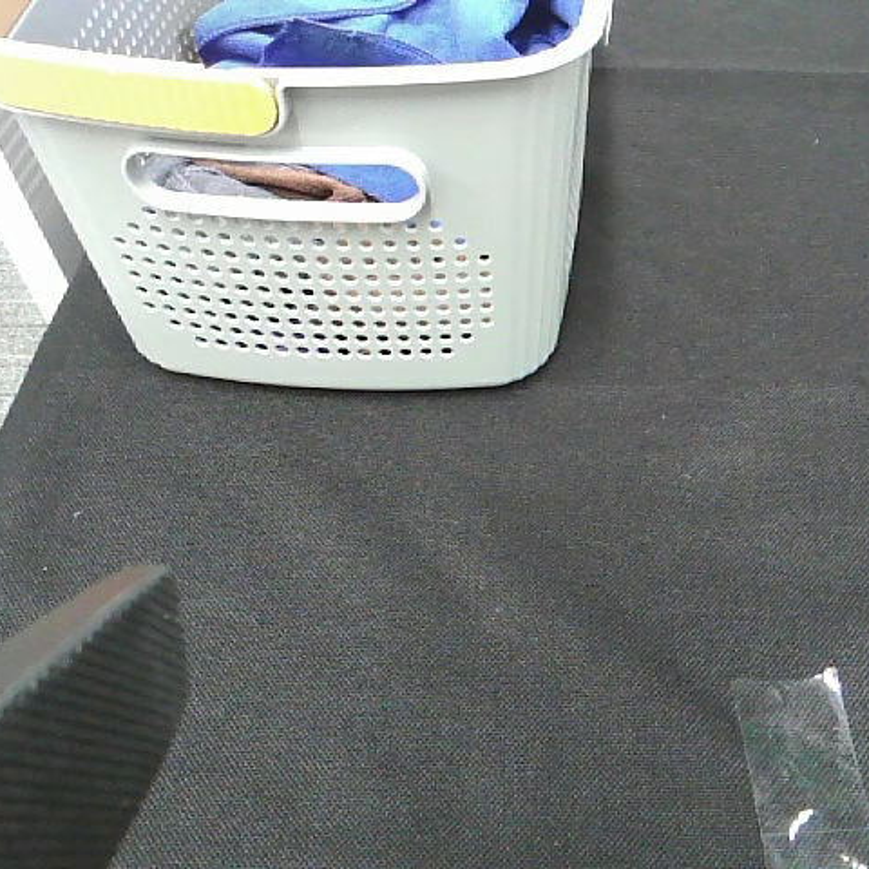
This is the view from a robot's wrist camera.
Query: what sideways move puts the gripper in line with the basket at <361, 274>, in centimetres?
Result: left 7.5 centimetres
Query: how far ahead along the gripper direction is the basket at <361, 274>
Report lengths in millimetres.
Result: 295 millimetres
